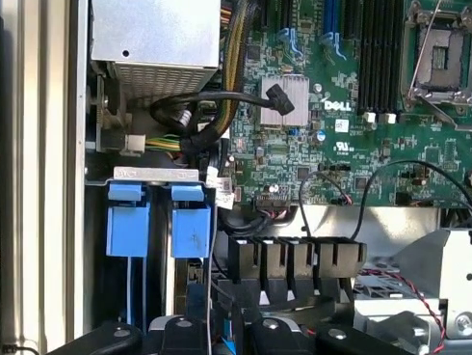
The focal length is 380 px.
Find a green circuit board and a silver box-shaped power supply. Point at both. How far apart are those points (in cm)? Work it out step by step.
Green circuit board: pixel (274, 156), depth ≈ 34.9 cm
Silver box-shaped power supply: pixel (154, 1), depth ≈ 18.2 cm
Offset in the image plane ≈ 11.2 cm
Depth offset = 34.9 - 18.2 = 16.7 cm
Distance = √(offset in the image plane² + depth offset²) = √(11.2² + 16.7²) = 20.1 cm
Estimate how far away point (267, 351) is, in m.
0.094
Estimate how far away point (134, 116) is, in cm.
33.5
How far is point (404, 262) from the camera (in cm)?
32.6
